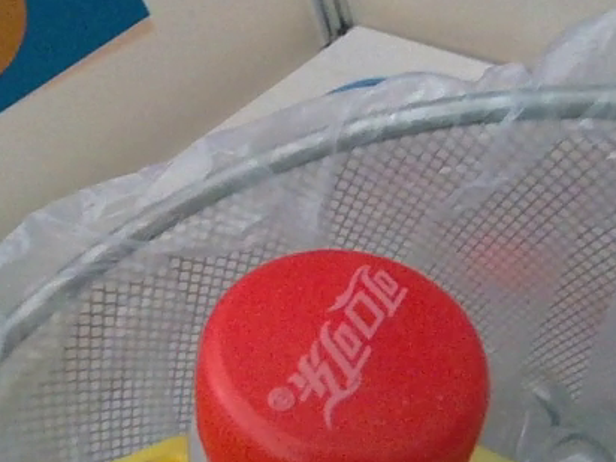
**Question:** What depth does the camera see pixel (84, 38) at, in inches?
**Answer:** 25.7

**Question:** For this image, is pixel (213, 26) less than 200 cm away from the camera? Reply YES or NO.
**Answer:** YES

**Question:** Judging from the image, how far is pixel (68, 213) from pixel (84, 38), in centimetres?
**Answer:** 57.8

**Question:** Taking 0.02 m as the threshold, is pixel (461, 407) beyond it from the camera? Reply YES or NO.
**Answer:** YES

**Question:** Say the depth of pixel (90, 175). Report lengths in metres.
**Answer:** 0.723

